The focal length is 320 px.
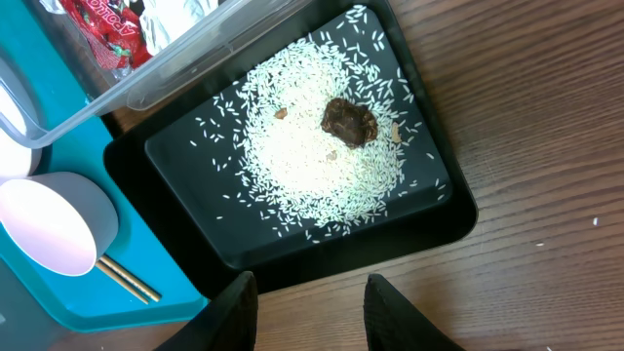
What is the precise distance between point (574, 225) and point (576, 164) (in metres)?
0.052

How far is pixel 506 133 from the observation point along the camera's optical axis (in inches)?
8.90

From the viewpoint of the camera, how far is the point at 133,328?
45.6 centimetres

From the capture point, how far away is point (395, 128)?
0.790 ft

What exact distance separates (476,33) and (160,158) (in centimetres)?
28.7

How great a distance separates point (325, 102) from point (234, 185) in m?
0.121

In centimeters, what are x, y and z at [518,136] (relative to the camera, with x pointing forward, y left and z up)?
(22.5, -15.0, 2.7)

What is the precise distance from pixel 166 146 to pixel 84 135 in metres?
0.099

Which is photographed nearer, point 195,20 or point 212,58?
point 195,20

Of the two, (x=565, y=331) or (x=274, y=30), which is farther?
(x=565, y=331)

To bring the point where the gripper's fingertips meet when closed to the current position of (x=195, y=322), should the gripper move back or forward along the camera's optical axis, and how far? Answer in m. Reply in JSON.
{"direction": "back", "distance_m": 0.030}

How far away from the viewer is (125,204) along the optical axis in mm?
350

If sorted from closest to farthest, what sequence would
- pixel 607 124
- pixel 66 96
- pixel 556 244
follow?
pixel 607 124, pixel 556 244, pixel 66 96

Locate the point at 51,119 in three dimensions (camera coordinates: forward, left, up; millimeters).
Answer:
(327, 269, 57)

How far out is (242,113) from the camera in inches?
10.56

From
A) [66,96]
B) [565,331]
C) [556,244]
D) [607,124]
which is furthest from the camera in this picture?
[66,96]

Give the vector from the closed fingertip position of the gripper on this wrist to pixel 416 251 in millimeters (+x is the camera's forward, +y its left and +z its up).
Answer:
(147, -83, -24)

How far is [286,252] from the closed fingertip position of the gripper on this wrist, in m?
0.231

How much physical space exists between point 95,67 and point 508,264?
0.406 m

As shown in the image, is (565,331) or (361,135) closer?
(361,135)

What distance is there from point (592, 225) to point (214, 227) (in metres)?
0.327

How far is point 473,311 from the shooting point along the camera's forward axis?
29.5 cm

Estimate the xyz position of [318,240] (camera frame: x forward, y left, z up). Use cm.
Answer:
(30.5, -0.9, -6.4)

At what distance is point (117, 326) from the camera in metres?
0.431

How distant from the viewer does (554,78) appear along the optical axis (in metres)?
0.205

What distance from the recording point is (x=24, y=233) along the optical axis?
1.106 feet

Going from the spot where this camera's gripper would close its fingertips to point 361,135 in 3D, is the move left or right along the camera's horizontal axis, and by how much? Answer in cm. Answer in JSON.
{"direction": "right", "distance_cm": 3.9}
